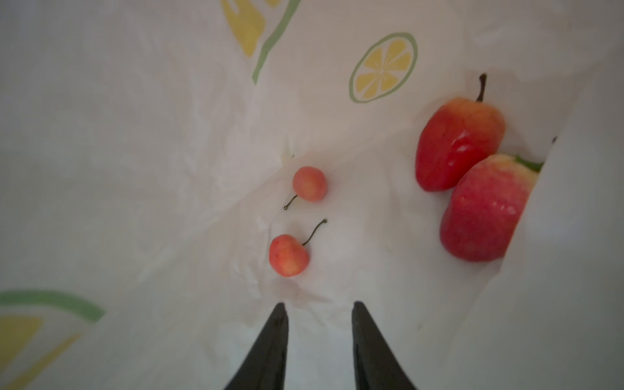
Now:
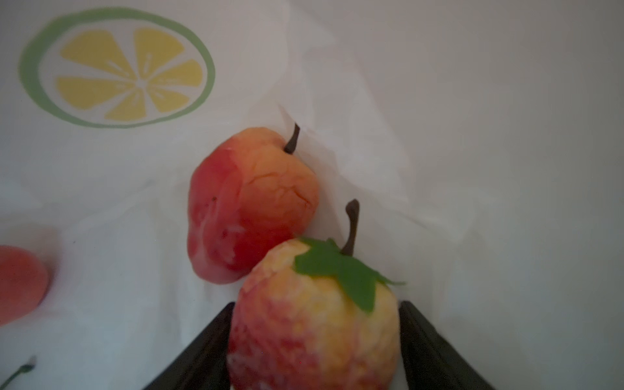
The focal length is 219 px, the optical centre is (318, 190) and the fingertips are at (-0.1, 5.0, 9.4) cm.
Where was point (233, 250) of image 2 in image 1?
[455, 162]
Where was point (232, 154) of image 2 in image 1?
[450, 110]
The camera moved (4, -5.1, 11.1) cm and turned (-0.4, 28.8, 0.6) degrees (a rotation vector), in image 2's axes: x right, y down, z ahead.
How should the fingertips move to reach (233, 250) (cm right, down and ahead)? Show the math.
In image 1: (455, 162)
Lens distortion: small, but non-square pixels can throw off triangulation
Depth by eye ~ 8.9 cm
Right of the camera = (x - centre x) * depth / focal length = (233 - 318) * 8.9 / 219 = -3.5 cm
Down from the camera = (y - centre y) * depth / focal length = (250 - 190) * 8.9 / 219 = 2.4 cm
From the fingertips = (right, down, depth) - fingertips = (-3.5, 2.4, 8.9) - (-0.1, 5.0, 9.4) = (-3.4, -2.6, -0.5) cm
Would the fingertips close on that exact spot? no
